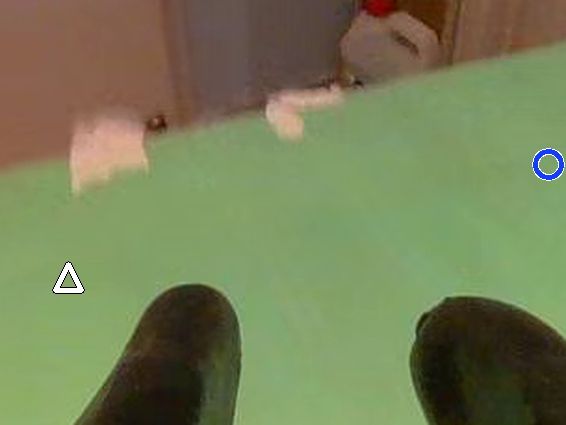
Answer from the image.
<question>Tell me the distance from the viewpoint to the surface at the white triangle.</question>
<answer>approximately 0.379 meters</answer>
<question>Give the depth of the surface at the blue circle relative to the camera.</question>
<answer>approximately 0.429 meters</answer>
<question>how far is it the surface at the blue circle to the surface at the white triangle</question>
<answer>approximately 0.269 meters</answer>
